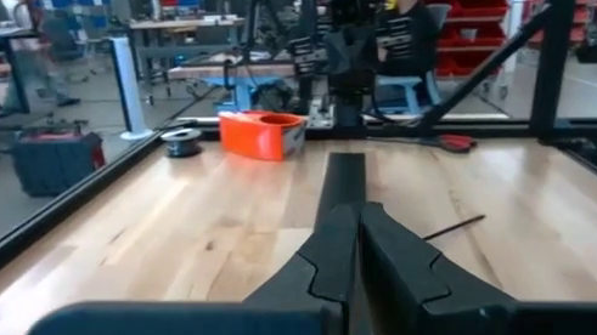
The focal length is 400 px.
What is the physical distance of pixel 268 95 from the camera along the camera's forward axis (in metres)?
2.365

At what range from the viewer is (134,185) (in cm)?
60.8

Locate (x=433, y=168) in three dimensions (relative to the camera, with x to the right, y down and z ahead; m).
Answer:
(0.210, 0.001, 0.601)

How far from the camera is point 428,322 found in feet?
0.182

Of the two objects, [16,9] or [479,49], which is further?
[16,9]

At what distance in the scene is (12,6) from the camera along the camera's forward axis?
4.251m

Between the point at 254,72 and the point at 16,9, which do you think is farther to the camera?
the point at 16,9

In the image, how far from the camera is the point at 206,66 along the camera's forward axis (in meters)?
2.175

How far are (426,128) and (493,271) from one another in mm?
413

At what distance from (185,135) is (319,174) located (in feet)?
0.935

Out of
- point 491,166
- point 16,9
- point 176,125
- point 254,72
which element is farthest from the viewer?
point 16,9

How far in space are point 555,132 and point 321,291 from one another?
2.533 feet

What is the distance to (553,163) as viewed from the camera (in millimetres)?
587

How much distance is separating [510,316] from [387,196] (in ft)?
1.640

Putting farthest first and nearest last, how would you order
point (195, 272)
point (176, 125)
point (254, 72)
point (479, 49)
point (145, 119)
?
point (145, 119) → point (479, 49) → point (254, 72) → point (176, 125) → point (195, 272)

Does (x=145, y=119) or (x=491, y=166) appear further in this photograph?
(x=145, y=119)

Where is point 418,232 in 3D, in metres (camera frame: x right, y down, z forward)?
(0.135, 0.073, 0.437)

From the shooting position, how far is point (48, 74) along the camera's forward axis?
4470mm

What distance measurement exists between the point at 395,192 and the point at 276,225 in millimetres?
171

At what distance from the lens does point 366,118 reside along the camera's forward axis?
76.8 cm

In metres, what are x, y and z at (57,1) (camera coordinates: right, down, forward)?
(-2.708, -1.874, 4.507)

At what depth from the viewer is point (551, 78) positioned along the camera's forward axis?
2.132 ft

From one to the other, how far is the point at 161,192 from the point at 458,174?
0.435 meters
